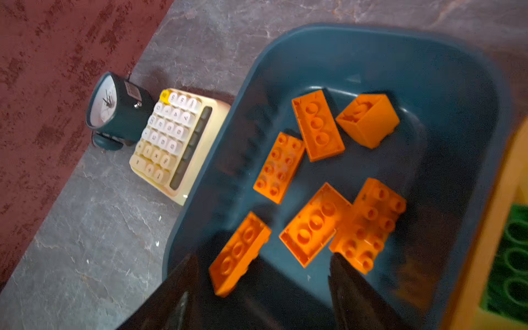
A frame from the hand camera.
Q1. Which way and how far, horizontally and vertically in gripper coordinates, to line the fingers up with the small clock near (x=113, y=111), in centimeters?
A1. 19.3 cm to the left, 3.5 cm up

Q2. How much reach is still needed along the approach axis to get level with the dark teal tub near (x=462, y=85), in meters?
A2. 0.060 m

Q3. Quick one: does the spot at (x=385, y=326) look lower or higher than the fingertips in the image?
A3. lower

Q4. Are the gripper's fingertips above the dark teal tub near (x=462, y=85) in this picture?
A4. no

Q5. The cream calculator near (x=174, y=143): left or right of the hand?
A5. left

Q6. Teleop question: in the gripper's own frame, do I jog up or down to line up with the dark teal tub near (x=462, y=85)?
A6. up

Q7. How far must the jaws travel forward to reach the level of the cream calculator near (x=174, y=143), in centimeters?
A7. 15.3 cm

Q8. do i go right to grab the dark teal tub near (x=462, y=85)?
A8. yes

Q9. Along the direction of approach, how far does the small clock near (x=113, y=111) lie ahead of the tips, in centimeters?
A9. 17.8 cm

